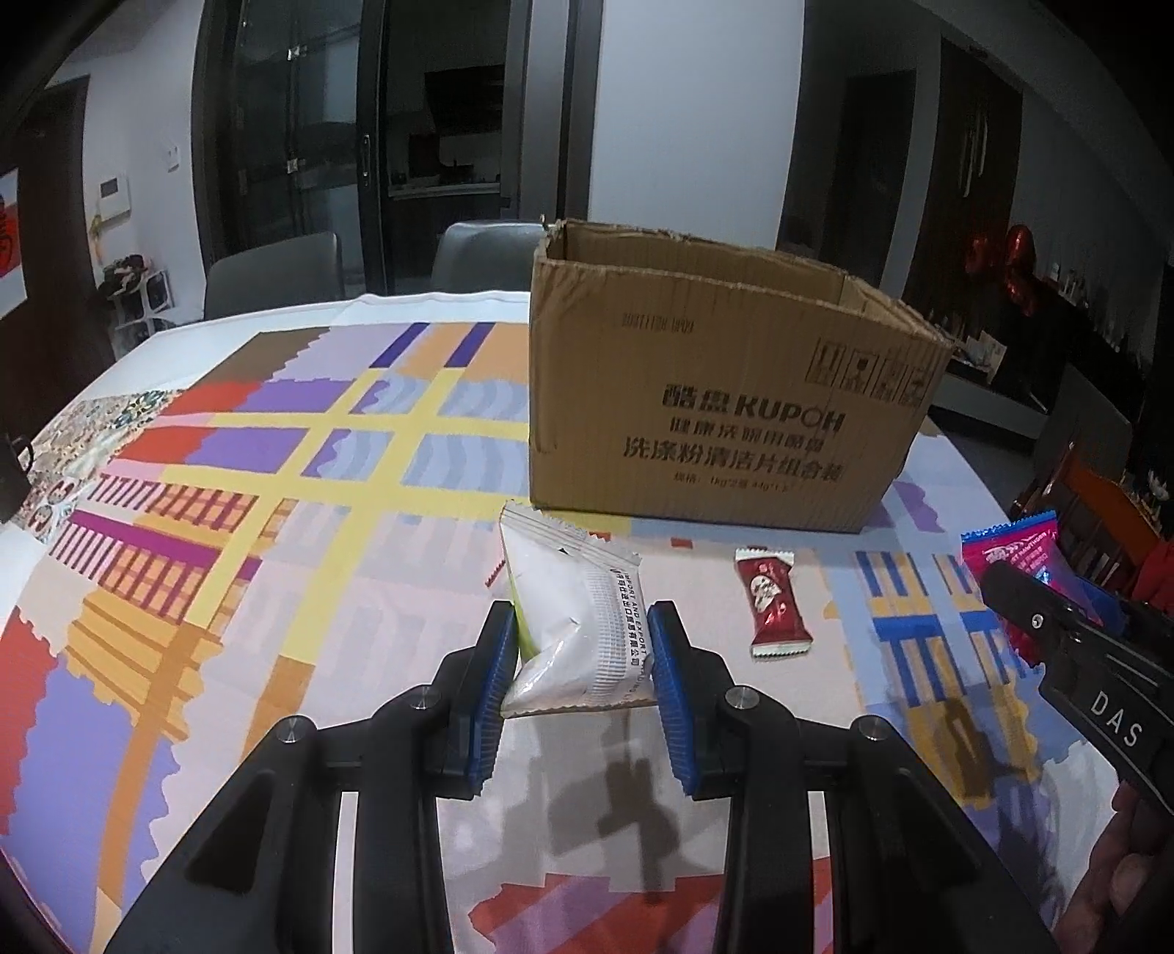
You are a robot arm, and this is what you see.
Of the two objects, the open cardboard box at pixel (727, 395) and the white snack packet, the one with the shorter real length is the white snack packet.
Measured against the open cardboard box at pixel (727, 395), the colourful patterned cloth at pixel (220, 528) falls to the left in the image.
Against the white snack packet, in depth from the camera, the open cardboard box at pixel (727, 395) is farther.
